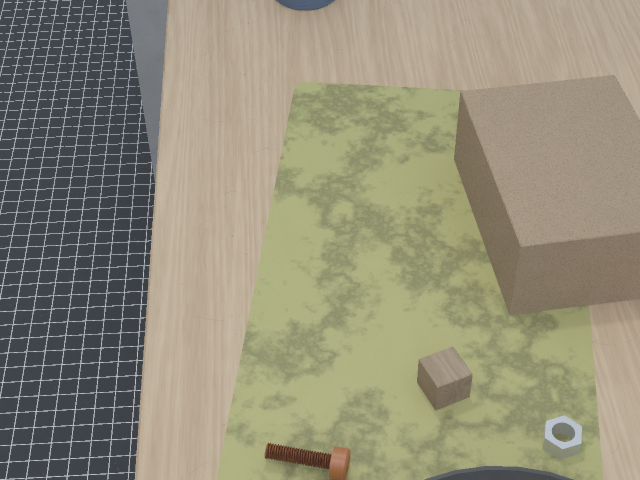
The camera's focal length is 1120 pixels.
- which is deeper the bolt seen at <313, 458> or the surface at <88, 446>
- The surface at <88, 446>
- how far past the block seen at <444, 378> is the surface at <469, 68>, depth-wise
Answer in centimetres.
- 31.1 cm
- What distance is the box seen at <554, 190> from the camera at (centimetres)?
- 88.2 cm
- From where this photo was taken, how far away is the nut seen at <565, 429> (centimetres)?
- 81.2 cm
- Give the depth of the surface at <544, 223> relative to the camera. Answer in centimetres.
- 85.7 cm
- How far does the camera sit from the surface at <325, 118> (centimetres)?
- 107.5 cm
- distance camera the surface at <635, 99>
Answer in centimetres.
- 109.0 cm
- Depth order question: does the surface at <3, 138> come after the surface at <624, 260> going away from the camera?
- Yes
